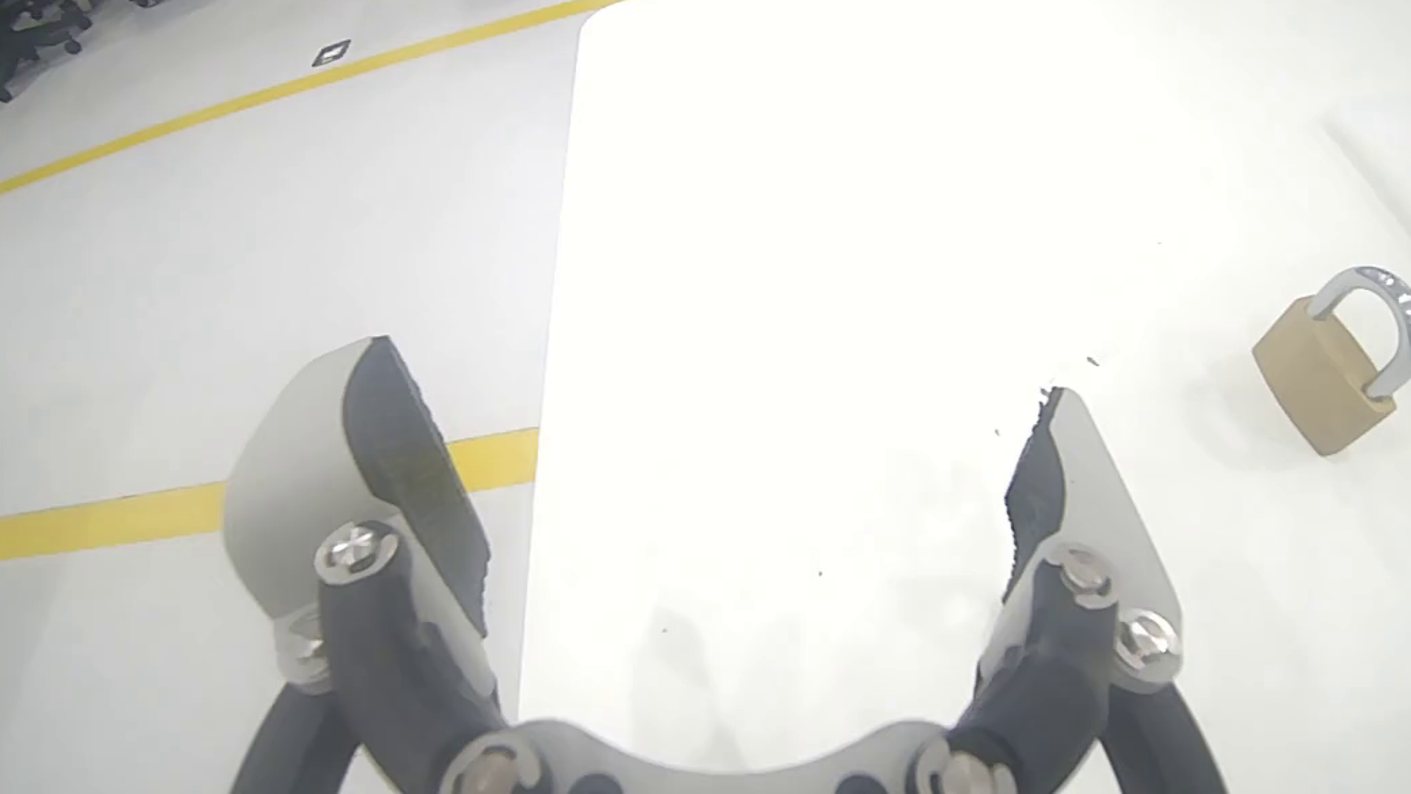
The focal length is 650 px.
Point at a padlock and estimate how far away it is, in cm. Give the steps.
Position in the image: (1316, 369)
Edges: (1308, 297), (1392, 410)
Size in the image = √((1392 − 1308)² + (410 − 297)²) = 141 px
True size ≈ 4.2 cm
Distance from the camera = focal length × true size ÷ size in the image = 650 × 4.2 ÷ 141 = 19.4 cm
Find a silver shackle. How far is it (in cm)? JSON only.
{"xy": [1358, 279], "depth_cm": 18.4}
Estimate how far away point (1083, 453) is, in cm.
10.5
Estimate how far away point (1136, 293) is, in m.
0.259
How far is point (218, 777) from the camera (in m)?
0.876
